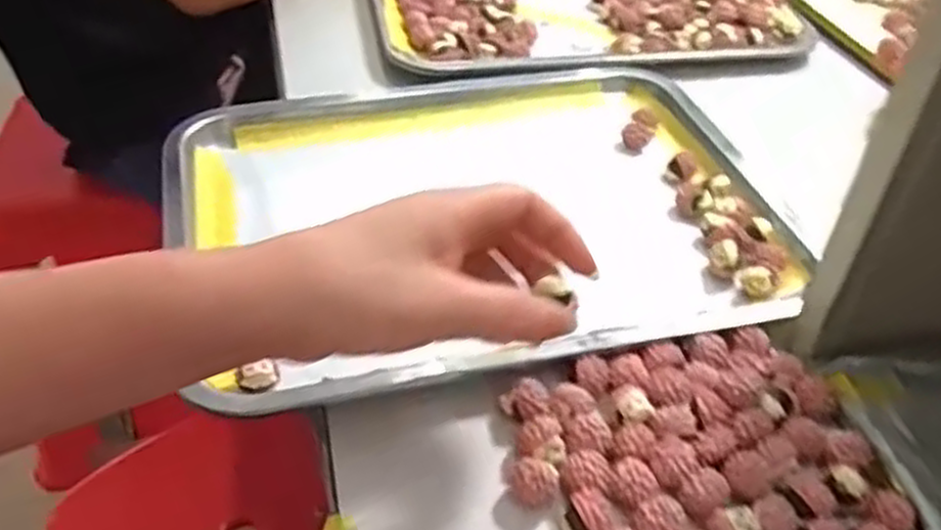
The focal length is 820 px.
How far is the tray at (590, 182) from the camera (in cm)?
49.3
